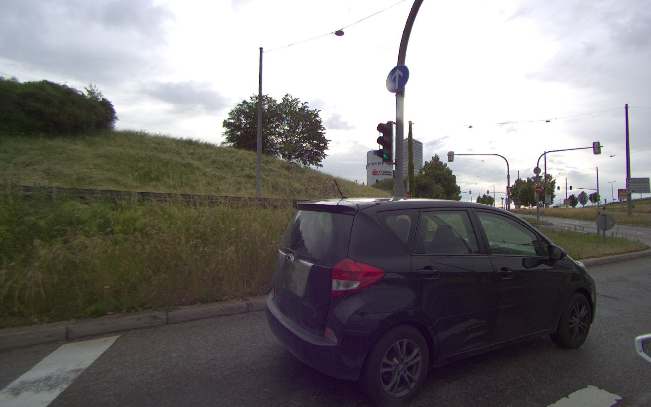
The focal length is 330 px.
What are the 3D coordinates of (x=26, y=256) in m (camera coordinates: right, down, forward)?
(-4.28, 0.69, 4.74)

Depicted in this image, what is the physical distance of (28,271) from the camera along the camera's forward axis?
14.8ft

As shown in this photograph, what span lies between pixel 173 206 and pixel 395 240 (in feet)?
16.2

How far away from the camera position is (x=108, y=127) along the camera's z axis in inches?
1210

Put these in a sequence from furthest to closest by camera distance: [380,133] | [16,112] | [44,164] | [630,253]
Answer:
[16,112] > [44,164] > [630,253] > [380,133]

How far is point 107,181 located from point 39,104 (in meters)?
10.7

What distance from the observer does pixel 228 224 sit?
254 inches

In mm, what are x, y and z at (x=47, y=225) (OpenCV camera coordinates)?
(-4378, 297, 5218)

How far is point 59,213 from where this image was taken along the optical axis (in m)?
5.40

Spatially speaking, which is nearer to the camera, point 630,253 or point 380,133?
point 380,133

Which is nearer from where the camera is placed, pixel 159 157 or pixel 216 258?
pixel 216 258

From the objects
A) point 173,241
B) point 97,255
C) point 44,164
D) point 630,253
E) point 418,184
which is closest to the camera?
point 97,255

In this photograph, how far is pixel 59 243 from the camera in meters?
4.81

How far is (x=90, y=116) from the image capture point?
2762cm

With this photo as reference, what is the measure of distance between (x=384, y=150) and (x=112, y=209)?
5.42 meters

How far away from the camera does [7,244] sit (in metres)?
4.65

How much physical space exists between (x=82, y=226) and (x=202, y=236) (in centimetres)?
184

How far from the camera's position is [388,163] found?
23.3ft

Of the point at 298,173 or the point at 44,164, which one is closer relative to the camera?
the point at 44,164

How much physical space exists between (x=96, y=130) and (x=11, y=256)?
100 ft

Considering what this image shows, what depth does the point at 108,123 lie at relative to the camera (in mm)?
31759

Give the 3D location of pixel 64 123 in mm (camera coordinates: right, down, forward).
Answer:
(-20123, -6051, 25460)

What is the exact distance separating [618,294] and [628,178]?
39.2 m
